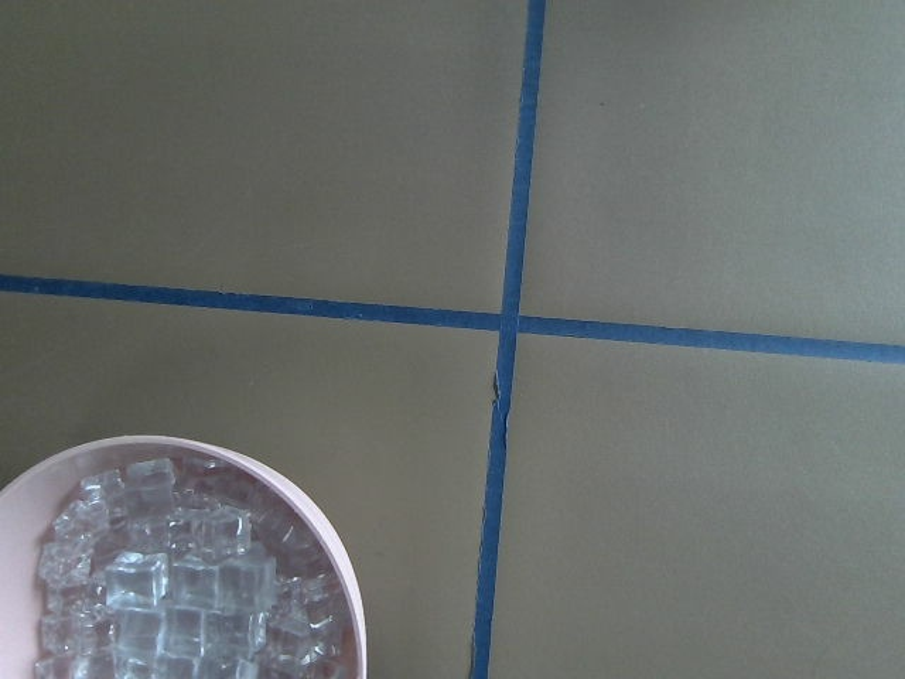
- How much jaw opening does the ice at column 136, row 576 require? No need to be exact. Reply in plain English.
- The breadth of the ice at column 136, row 576 is about 3 cm.
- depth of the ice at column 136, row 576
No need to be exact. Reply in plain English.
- Along the camera's viewing axis, the ice at column 136, row 576 is 33 cm out.
